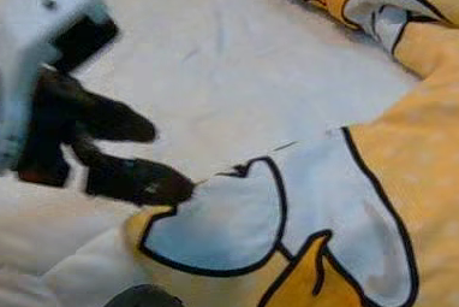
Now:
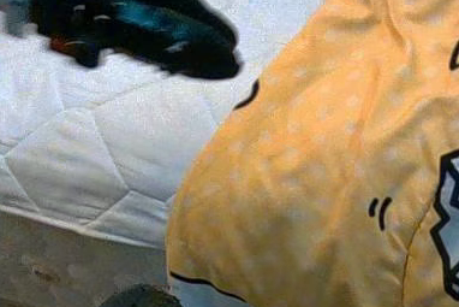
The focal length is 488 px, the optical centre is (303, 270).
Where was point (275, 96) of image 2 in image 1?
hidden
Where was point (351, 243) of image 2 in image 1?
out of view
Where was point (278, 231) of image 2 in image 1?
out of view
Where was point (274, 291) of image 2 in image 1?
out of view
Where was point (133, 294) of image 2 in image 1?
on the gripper
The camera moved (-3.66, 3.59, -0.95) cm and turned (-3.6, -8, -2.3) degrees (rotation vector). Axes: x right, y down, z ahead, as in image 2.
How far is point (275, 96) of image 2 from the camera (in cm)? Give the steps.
Same point in image 1: hidden, so can't triangulate
Depth ≈ 42.9 cm
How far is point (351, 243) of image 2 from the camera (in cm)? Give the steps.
Same point in image 1: out of view, so can't triangulate
Depth ≈ 38.8 cm
